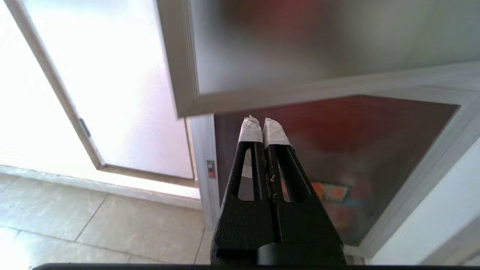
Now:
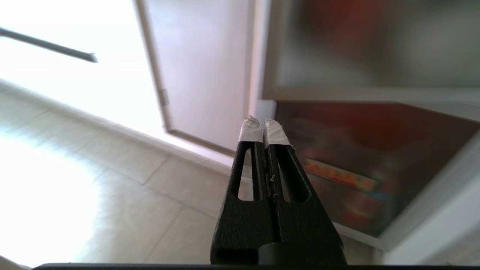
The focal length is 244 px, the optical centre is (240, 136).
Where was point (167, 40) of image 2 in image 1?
[70, 56]
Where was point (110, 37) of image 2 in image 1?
out of view
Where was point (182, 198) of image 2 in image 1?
[128, 247]
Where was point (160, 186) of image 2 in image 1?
[97, 237]
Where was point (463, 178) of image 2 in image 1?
[438, 169]
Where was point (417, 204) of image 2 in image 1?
[394, 204]
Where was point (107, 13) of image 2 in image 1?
out of view
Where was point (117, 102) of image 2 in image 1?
[23, 144]
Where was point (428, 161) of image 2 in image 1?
[399, 156]
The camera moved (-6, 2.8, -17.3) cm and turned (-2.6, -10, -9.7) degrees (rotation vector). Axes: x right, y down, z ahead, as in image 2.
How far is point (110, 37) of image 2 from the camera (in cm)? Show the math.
Match in image 1: out of view, so can't triangulate
Depth by eye ~ 122.2 cm
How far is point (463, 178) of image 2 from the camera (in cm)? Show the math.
Match in image 1: (438, 169)
Lens distortion: small
Corrected for the turn = (438, 169) rotated by (2.6, 10, 9.7) degrees = (509, 205)
Shift in x = 509 - 463 = 46 px
Pixels from centre = 509 - 240 = 269 px
Depth = (focal length * move right - pixels from centre * move ahead) / shift = (244 * (-6) - 269 * (-17.3)) / 46 = (-1464 - (-4653.7)) / 46 = 3189.7 / 46 = 69.3 cm
